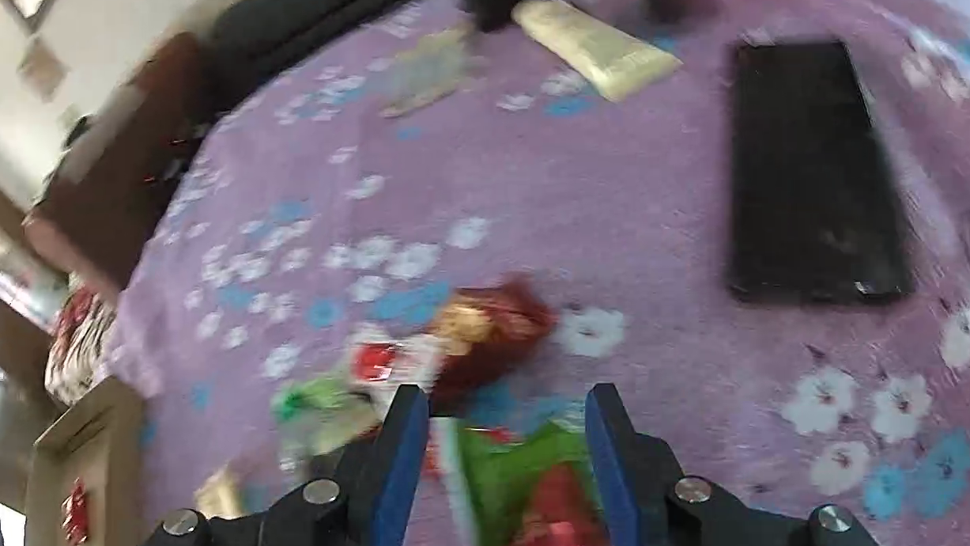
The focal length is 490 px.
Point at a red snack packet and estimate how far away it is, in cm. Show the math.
Position in the image: (489, 329)
Edge pixels: (450, 298), (503, 374)
Span in the image = √((503 - 450)² + (374 - 298)²) = 93 px
Actual span ≈ 3.8 cm
Distance = focal length × actual span / span in the image = 490 × 3.8 / 93 = 20.0 cm
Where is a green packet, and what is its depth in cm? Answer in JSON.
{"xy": [489, 479], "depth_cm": 14.5}
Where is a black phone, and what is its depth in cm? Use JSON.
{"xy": [818, 215], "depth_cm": 16.4}
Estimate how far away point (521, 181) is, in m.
0.26
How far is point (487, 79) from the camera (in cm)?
34.4
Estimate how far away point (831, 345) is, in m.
0.15
